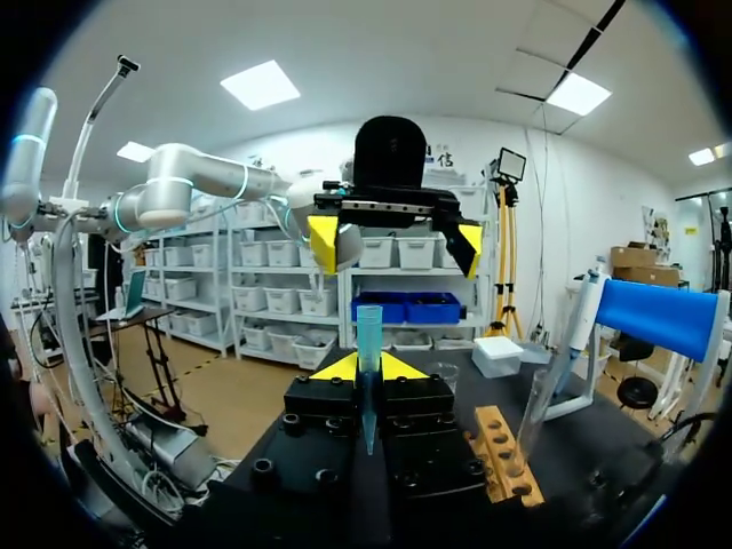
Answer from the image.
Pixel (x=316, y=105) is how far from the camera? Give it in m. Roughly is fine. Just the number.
2.1
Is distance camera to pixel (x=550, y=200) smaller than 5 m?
Yep
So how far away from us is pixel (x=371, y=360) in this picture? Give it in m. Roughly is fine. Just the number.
0.1
